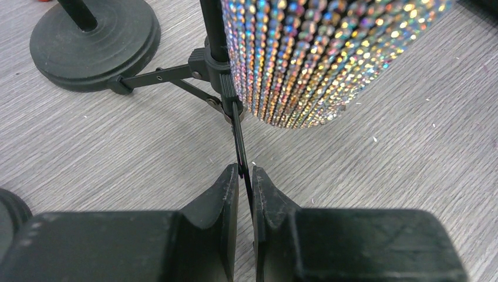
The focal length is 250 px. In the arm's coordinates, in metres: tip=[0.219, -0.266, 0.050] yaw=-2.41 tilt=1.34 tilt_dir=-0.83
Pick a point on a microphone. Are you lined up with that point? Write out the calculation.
Microphone: pixel (312, 47)
Spot straight below the gripper: (243, 173)
Error right in the picture ≈ 0.019 m
Error up in the picture ≈ -0.007 m (measured in the arm's xy plane; from this camera angle, the point appears above the landing spot)
Picture right, in the arm's axes = (cos(yaw), sin(yaw)) = (cos(-2.41), sin(-2.41)) = (-0.744, -0.668)
Picture up, in the arm's axes = (-sin(yaw), cos(yaw)) = (0.668, -0.744)
Move = error right × picture right + error up × picture up = 0.019 × (-0.744, -0.668) + (-0.007) × (0.668, -0.744) = (-0.019, -0.007) m
Target = tip + move = (0.219, -0.266) + (-0.019, -0.007) = (0.200, -0.273) m
Length of the move = √((-0.019)² + (-0.007)²) = 0.02025 m
Lined up (within 0.02 m)? 0.02025 ≥ 0.02, so no
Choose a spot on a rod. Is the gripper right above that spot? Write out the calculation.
Rod: pixel (85, 20)
Spot straight below the gripper: (243, 173)
Error right in the picture ≈ -0.133 m
Error up in the picture ≈ 0.133 m
Picture right, in the arm's axes = (cos(yaw), sin(yaw)) = (cos(-2.41), sin(-2.41)) = (-0.744, -0.668)
Picture up, in the arm's axes = (-sin(yaw), cos(yaw)) = (0.668, -0.744)
Move = error right × picture right + error up × picture up = -0.133 × (-0.744, -0.668) + 0.133 × (0.668, -0.744) = (0.188, -0.010) m
Target = tip + move = (0.219, -0.266) + (0.188, -0.010) = (0.407, -0.276) m
Length of the move = √(0.188² + (-0.010)²) = 0.188 m
Lined up (within 0.02 m)? 0.188 ≥ 0.02, so no
